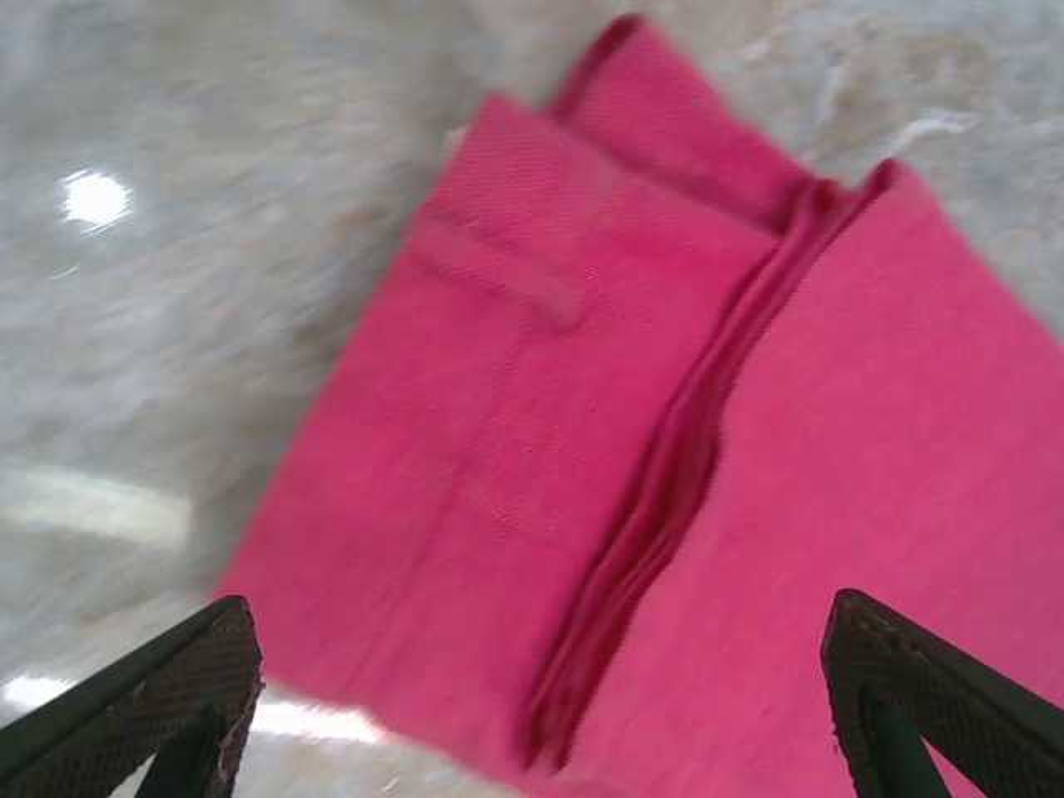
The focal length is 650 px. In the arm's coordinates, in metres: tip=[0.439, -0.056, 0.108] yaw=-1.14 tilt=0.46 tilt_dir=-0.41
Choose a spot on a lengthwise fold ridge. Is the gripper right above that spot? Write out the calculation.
Lengthwise fold ridge: at (667, 482)
Spot straight below the gripper: (430, 482)
Error right in the image ≈ 0.070 m
Error up in the image ≈ -0.008 m
Image right, in the arm's axes = (cos(yaw), sin(yaw)) = (cos(-1.14), sin(-1.14)) = (0.418, -0.909)
Image up, in the arm's axes = (-sin(yaw), cos(yaw)) = (0.909, 0.418)
Move = error right · image right + error up · image up = 0.070 · (0.418, -0.909) + (-0.008) · (0.909, 0.418) = (0.022, -0.067) m
Target = tip + move = (0.439, -0.056) + (0.022, -0.067) = (0.461, -0.123) m
Length of the move = √(0.022² + (-0.067)²) = 0.071 m
Lined up (within 0.02 m)? 0.071 ≥ 0.02, so no
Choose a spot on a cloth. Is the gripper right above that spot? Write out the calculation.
Cloth: at (499, 416)
Spot straight below the gripper: (430, 482)
Error right in the image ≈ 0.021 m
Error up in the image ≈ 0.016 m
Image right, in the arm's axes = (cos(yaw), sin(yaw)) = (cos(-1.14), sin(-1.14)) = (0.418, -0.909)
Image up, in the arm's axes = (-sin(yaw), cos(yaw)) = (0.909, 0.418)
Move = error right · image right + error up · image up = 0.021 · (0.418, -0.909) + 0.016 · (0.909, 0.418) = (0.023, -0.012) m
Target = tip + move = (0.439, -0.056) + (0.023, -0.012) = (0.462, -0.068) m
Length of the move = √(0.023² + (-0.012)²) = 0.026 m
Lined up (within 0.02 m)? 0.026 ≥ 0.02, so no
